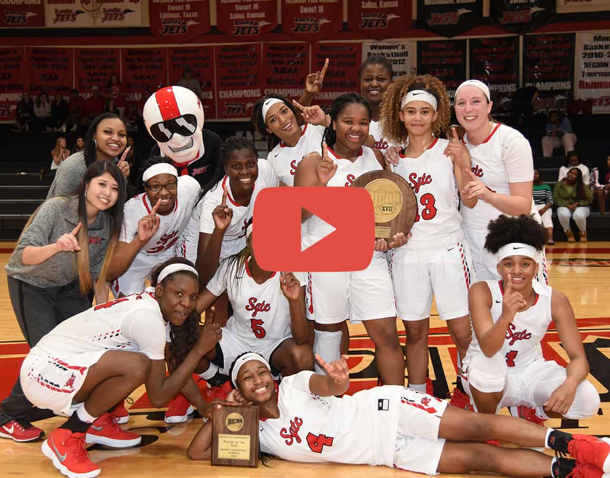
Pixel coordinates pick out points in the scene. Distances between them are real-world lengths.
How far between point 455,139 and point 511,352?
1.28 m

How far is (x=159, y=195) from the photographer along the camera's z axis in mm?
4370

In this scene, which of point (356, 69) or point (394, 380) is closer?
point (394, 380)

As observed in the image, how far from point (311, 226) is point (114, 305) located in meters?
1.24

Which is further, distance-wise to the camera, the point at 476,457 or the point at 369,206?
the point at 369,206

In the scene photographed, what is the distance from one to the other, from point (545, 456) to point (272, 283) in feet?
6.26

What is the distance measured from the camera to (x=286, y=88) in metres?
16.0

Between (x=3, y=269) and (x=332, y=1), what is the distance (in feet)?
31.5

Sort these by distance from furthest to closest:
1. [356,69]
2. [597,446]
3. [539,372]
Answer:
[356,69] > [539,372] > [597,446]

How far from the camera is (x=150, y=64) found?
1610 centimetres

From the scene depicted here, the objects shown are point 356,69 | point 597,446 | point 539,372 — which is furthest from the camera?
point 356,69

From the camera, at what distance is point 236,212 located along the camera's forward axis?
175 inches

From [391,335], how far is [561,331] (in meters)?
0.95

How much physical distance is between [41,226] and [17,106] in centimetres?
1358

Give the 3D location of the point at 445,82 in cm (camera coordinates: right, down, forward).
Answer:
(313, -350, 1550)

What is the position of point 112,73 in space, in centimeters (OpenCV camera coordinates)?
(-448, -385, 1617)

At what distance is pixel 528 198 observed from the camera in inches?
163

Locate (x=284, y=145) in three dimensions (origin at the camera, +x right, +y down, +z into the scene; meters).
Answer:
(-0.15, -0.67, 4.92)

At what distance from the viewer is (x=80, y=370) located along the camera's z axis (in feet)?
11.8

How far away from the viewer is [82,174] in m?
4.33

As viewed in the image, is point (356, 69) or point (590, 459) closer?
point (590, 459)

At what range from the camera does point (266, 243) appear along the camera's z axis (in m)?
4.40

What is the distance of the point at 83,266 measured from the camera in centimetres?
392
